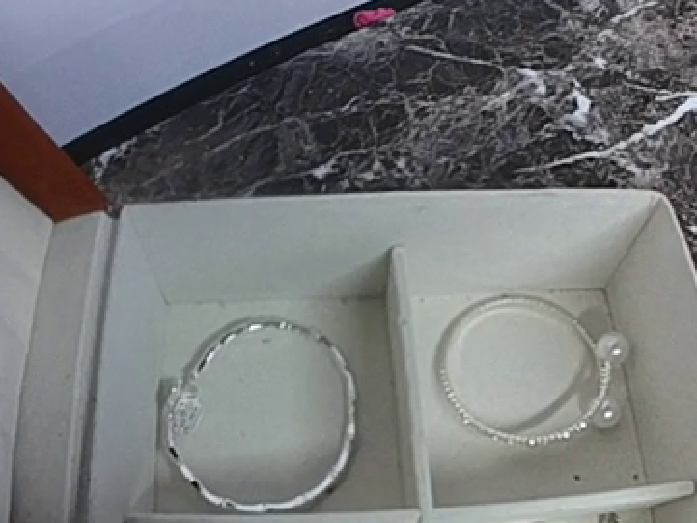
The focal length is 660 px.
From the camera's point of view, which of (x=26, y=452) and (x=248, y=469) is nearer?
(x=26, y=452)

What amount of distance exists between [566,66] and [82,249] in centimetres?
24.8

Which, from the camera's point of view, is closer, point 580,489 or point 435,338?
point 580,489

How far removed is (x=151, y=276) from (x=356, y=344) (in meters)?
0.07

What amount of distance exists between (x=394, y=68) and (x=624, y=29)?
0.14m

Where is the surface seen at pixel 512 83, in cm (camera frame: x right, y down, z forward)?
(7.8, -8.5, 30.2)

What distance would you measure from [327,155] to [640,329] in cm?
14.3

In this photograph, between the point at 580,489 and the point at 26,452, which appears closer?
the point at 26,452

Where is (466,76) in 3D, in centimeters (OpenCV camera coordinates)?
(5.6, -8.8, 30.5)

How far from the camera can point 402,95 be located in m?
0.30

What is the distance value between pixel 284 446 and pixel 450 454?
0.174ft

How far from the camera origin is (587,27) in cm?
33.0

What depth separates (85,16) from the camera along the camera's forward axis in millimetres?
257

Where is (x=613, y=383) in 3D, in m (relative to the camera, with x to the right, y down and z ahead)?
(0.092, 0.041, 0.214)

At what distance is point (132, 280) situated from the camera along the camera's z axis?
18.8 cm

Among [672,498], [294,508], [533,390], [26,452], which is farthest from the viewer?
[533,390]

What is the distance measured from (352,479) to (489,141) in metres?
0.16

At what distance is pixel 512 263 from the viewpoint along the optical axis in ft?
0.71

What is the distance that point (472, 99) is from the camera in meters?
0.30

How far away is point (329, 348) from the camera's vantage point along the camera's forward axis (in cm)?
22.1

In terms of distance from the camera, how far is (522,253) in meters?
0.21

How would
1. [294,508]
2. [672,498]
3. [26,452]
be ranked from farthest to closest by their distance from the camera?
1. [294,508]
2. [672,498]
3. [26,452]

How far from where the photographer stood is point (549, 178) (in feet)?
0.89
